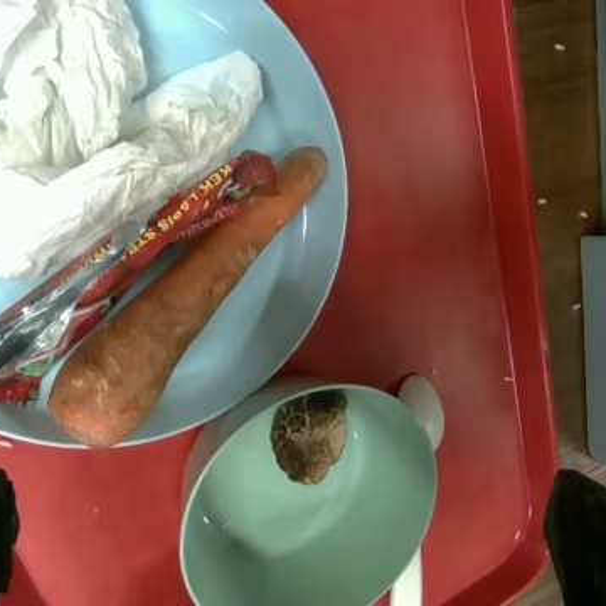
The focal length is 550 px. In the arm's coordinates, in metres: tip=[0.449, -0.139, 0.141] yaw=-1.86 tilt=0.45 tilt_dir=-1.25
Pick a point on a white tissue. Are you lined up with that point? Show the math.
White tissue: pixel (27, 175)
Where the gripper would land: (168, 338)
Error right in the image ≈ -0.042 m
Error up in the image ≈ 0.056 m
Image right, in the arm's axes = (cos(yaw), sin(yaw)) = (cos(-1.86), sin(-1.86)) = (-0.285, -0.958)
Image up, in the arm's axes = (-sin(yaw), cos(yaw)) = (0.958, -0.285)
Move = error right × image right + error up × image up = -0.042 × (-0.285, -0.958) + 0.056 × (0.958, -0.285) = (0.066, 0.024) m
Target = tip + move = (0.449, -0.139) + (0.066, 0.024) = (0.515, -0.115) m
Length of the move = √(0.066² + 0.024²) = 0.070 m
Lined up (within 0.02 m)? 0.070 ≥ 0.02, so no
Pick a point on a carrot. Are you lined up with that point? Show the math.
Carrot: pixel (113, 376)
Where the gripper would land: (168, 338)
Error right in the image ≈ -0.020 m
Error up in the image ≈ -0.010 m
Image right, in the arm's axes = (cos(yaw), sin(yaw)) = (cos(-1.86), sin(-1.86)) = (-0.285, -0.958)
Image up, in the arm's axes = (-sin(yaw), cos(yaw)) = (0.958, -0.285)
Move = error right × image right + error up × image up = -0.020 × (-0.285, -0.958) + (-0.010) × (0.958, -0.285) = (-0.004, 0.022) m
Target = tip + move = (0.449, -0.139) + (-0.004, 0.022) = (0.445, -0.117) m
Length of the move = √((-0.004)² + 0.022²) = 0.022 m
Lined up (within 0.02 m)? 0.022 ≥ 0.02, so no
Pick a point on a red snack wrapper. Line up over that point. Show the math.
Red snack wrapper: pixel (214, 201)
Where the gripper would land: (168, 338)
Error right in the image ≈ 0.012 m
Error up in the image ≈ 0.050 m
Image right, in the arm's axes = (cos(yaw), sin(yaw)) = (cos(-1.86), sin(-1.86)) = (-0.285, -0.958)
Image up, in the arm's axes = (-sin(yaw), cos(yaw)) = (0.958, -0.285)
Move = error right × image right + error up × image up = 0.012 × (-0.285, -0.958) + 0.050 × (0.958, -0.285) = (0.044, -0.026) m
Target = tip + move = (0.449, -0.139) + (0.044, -0.026) = (0.493, -0.165) m
Length of the move = √(0.044² + (-0.026)²) = 0.051 m
Lined up before moving (within 0.02 m)? 0.051 ≥ 0.02, so no
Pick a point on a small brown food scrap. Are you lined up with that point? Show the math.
Small brown food scrap: pixel (308, 431)
Where the gripper would land: (168, 338)
Error right in the image ≈ 0.060 m
Error up in the image ≈ -0.049 m
Image right, in the arm's axes = (cos(yaw), sin(yaw)) = (cos(-1.86), sin(-1.86)) = (-0.285, -0.958)
Image up, in the arm's axes = (-sin(yaw), cos(yaw)) = (0.958, -0.285)
Move = error right × image right + error up × image up = 0.060 × (-0.285, -0.958) + (-0.049) × (0.958, -0.285) = (-0.064, -0.044) m
Target = tip + move = (0.449, -0.139) + (-0.064, -0.044) = (0.385, -0.183) m
Length of the move = √((-0.064)² + (-0.044)²) = 0.078 m
Lined up (within 0.02 m)? 0.078 ≥ 0.02, so no
